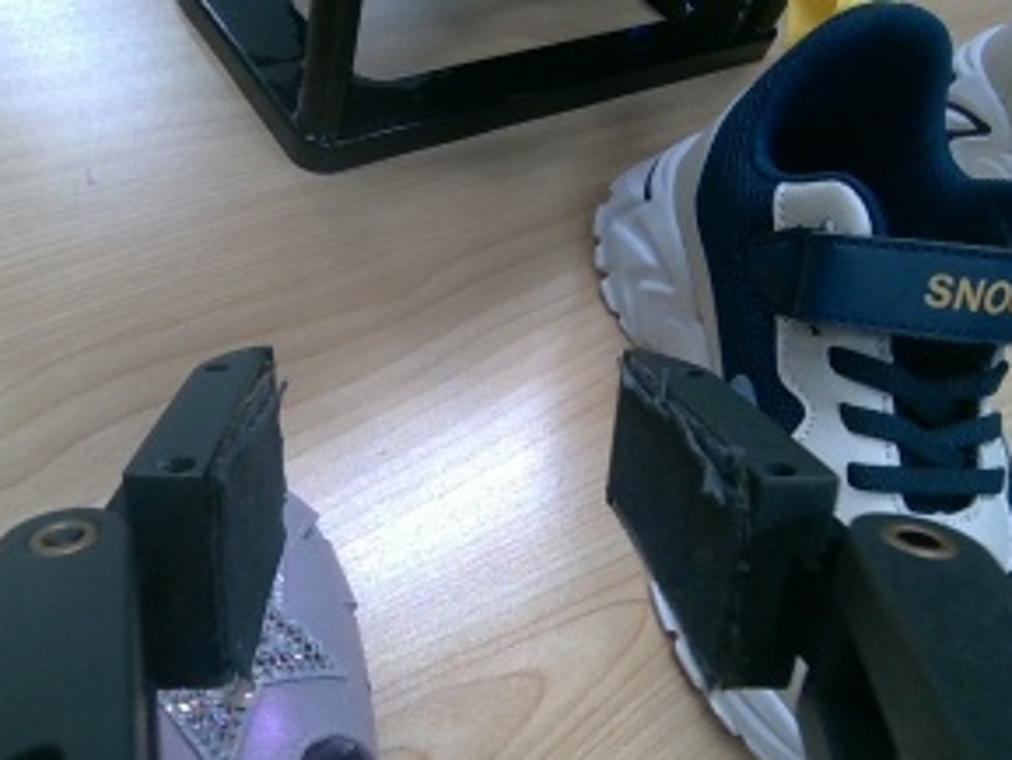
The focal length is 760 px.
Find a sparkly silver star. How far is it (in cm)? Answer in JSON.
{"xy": [211, 712], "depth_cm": 12.8}
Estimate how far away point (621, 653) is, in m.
0.203
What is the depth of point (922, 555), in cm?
6.9
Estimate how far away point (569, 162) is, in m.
0.309
